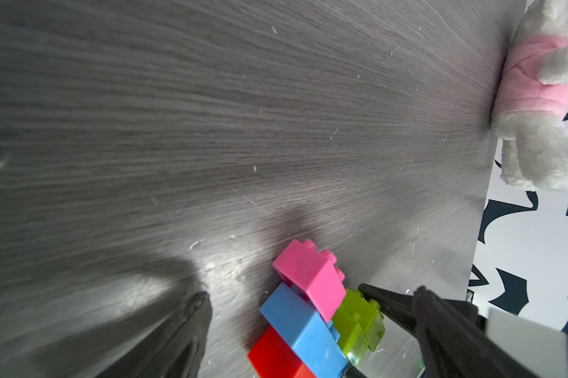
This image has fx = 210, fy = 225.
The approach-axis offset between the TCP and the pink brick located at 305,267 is 2.2 centimetres.
